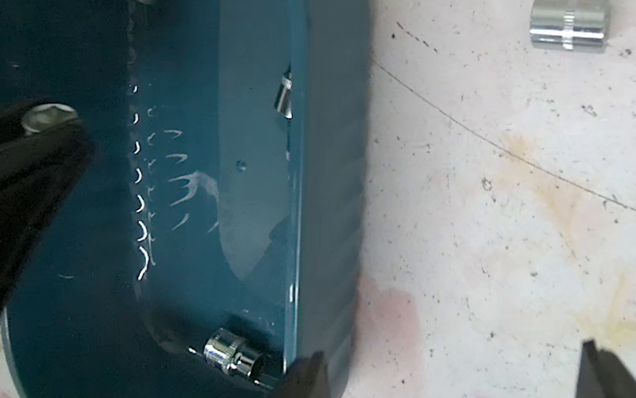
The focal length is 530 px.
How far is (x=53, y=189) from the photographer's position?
0.700ft

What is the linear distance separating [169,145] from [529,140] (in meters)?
0.19

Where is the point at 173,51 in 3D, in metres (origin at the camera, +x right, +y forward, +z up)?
(-0.070, 0.285, 0.071)

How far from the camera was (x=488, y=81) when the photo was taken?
0.653 feet

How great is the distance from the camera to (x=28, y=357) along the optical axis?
308 millimetres

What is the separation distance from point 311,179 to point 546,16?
3.74 inches

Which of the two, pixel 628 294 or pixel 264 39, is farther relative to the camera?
pixel 264 39

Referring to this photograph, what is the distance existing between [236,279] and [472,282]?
0.425 ft

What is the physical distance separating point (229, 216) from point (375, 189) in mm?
87

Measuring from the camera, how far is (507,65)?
0.630 ft

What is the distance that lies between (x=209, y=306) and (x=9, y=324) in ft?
0.28

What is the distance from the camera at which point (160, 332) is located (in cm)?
34.3

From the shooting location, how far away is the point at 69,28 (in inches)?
10.78

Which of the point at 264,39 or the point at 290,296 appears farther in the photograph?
the point at 264,39

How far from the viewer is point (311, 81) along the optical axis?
0.557 feet

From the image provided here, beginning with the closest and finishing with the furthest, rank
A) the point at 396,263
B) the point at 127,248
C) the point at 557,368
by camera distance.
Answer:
the point at 557,368
the point at 396,263
the point at 127,248

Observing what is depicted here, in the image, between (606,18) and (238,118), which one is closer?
(606,18)

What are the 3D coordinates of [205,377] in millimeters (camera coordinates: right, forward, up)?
(-54, 328, -84)

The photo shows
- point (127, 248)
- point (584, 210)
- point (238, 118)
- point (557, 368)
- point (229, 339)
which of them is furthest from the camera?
point (127, 248)

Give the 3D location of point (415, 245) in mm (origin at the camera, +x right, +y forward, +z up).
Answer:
(44, 241, -18)

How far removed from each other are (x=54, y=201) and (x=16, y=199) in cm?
1.3

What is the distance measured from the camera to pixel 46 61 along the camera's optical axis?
0.27 m

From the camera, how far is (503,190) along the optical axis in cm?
20.9
